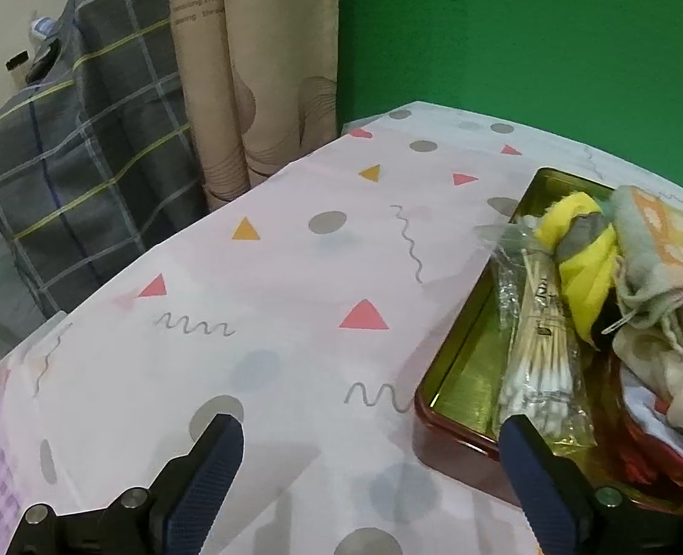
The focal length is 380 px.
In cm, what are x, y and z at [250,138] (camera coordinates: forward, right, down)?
(44.1, -11.3, -17.2)

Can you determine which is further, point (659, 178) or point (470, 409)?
point (659, 178)

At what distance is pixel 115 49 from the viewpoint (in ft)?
1.57

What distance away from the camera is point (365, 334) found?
0.720ft

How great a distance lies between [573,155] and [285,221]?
0.34 metres

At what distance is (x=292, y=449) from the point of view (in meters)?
0.17

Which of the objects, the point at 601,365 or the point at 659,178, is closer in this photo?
the point at 601,365

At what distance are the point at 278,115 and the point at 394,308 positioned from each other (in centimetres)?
32.1

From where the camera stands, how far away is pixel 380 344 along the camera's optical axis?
21.2cm

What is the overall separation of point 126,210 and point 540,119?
638 millimetres

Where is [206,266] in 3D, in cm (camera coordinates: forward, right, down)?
(28.6, -10.6, -1.0)

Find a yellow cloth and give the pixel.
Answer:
(580, 262)

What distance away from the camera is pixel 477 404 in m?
0.17

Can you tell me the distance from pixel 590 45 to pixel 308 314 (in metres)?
0.45

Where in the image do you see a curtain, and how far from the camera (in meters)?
(256, 51), 0.372 meters

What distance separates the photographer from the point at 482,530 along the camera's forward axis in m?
0.13

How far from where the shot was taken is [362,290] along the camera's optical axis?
0.25 metres

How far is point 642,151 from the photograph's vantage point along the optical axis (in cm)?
34.3

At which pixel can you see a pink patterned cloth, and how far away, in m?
(275, 292), 0.254 m

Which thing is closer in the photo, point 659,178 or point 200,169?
point 659,178
